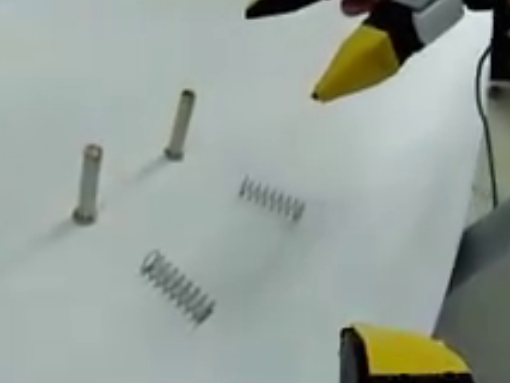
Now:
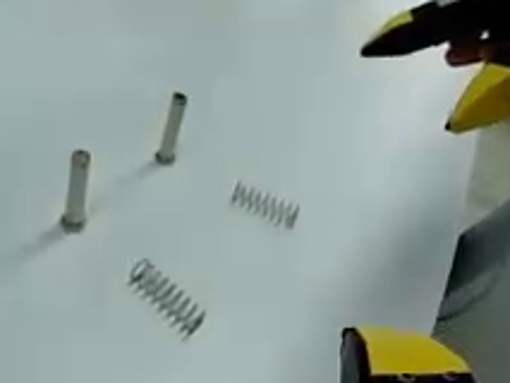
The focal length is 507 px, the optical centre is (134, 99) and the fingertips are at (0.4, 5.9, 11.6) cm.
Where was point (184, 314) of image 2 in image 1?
[194, 304]
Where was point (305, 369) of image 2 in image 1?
[312, 364]
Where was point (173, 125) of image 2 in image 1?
[182, 122]
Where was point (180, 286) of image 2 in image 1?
[190, 276]
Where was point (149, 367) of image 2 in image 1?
[158, 360]
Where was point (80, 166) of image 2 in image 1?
[92, 160]
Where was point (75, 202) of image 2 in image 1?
[87, 196]
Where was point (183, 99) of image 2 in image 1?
[191, 96]
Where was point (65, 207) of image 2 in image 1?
[78, 200]
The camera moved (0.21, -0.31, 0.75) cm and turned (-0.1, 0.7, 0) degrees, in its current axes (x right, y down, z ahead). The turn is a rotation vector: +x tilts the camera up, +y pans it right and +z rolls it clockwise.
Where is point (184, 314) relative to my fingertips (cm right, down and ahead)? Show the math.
Same point in image 1: (194, 304)
Lens distortion: noticeable, but triangulation still works here
Without the rotation = (194, 304) rotated by (0.1, -0.7, 0) degrees = (188, 303)
Shift in y = 303 - 314 = -11 px
Pixels from centre = 303 - 99 = 204 px
Depth = (focal length * move down - pixels from centre * move ahead) / shift = (507 * (-0.31) - 204 * 0.75) / (-11) = (-157.17 - 153) / (-11) = -310.17 / (-11) = 28.2 cm
Right of the camera ~ 3.0 cm
Down from the camera ~ 12.8 cm
From the fingertips = (right, down, depth) - fingertips = (3.0, 12.8, 28.2) - (0.4, 5.9, 11.6) = (2.6, 6.9, 16.6) cm
Between the fingers? no
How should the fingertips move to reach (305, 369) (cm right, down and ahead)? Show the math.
Same point in image 1: (312, 364)
Lens distortion: too large to triangulate
Depth ~ 25.1 cm
Right of the camera ~ 9.8 cm
Down from the camera ~ 15.6 cm
From the fingertips = (right, down, depth) - fingertips = (9.8, 15.6, 25.1) - (0.4, 5.9, 11.6) = (9.4, 9.7, 13.5) cm
Between the fingers? no
